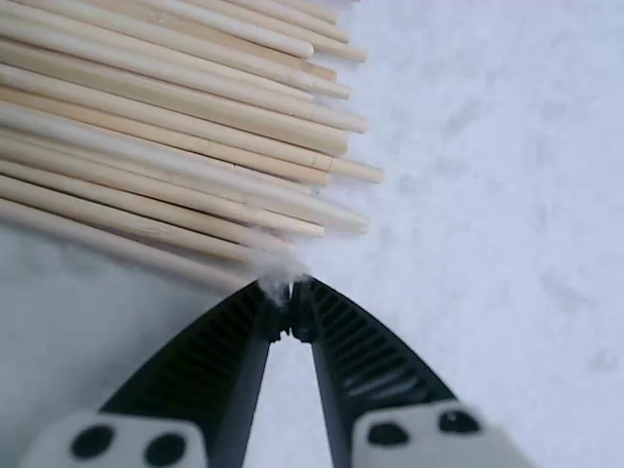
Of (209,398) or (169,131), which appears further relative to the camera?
(169,131)

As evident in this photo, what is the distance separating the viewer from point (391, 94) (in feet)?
0.551

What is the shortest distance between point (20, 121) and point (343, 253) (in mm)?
110

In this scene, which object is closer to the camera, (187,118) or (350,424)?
(350,424)

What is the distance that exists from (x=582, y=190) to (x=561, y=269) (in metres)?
0.035

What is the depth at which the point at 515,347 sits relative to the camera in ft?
0.532

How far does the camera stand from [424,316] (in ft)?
0.514

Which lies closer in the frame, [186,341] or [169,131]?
[186,341]

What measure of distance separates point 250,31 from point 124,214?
74 millimetres

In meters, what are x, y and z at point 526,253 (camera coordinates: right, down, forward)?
(0.084, 0.010, 0.170)

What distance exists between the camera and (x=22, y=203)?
0.135 meters

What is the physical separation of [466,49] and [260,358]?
0.145 metres

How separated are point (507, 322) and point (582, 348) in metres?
0.033

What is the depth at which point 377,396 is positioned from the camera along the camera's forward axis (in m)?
0.088

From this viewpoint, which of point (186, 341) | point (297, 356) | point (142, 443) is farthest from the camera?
point (297, 356)

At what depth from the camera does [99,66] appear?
5.60 inches

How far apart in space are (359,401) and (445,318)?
82 millimetres

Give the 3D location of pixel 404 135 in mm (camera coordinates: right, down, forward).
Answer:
(37, -34, 166)

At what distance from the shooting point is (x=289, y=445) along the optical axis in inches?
5.49

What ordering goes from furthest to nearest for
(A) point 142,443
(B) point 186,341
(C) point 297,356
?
(C) point 297,356 → (B) point 186,341 → (A) point 142,443

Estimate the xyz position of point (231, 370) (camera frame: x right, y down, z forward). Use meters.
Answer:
(-0.016, 0.031, 0.097)

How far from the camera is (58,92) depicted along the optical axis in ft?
0.456

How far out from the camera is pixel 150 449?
0.074 m
